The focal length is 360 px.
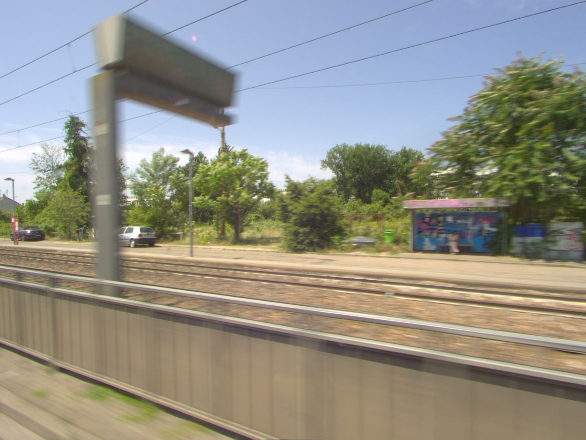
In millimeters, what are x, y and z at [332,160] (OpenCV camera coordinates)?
(7289, -10659, 67079)

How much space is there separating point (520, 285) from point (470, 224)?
29.5ft

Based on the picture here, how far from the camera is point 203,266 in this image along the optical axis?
1294 centimetres

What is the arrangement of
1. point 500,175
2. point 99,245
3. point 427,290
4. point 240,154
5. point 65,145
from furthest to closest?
point 65,145 > point 240,154 > point 500,175 > point 427,290 > point 99,245

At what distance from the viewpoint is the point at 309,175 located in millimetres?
21995

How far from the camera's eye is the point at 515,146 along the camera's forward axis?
1578cm

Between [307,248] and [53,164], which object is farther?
[53,164]

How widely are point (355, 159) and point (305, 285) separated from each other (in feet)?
198

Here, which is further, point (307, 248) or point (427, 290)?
point (307, 248)

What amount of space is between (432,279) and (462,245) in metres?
8.35

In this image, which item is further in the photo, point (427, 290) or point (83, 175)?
point (83, 175)

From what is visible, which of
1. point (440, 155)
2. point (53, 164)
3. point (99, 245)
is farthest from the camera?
point (53, 164)

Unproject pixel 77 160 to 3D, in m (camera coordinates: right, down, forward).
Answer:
(-31.86, -8.48, 52.15)

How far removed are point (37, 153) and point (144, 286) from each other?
199 ft

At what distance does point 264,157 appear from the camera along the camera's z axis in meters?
24.0

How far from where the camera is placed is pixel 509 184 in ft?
48.3

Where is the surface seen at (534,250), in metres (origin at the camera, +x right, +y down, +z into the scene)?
(10.18, 1.23, 15.54)

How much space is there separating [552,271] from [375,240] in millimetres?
7370

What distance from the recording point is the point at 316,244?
63.6ft

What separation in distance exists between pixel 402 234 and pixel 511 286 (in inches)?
402

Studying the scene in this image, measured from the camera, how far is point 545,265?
46.0 ft

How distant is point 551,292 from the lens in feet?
26.9

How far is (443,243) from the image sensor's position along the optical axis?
17501 mm
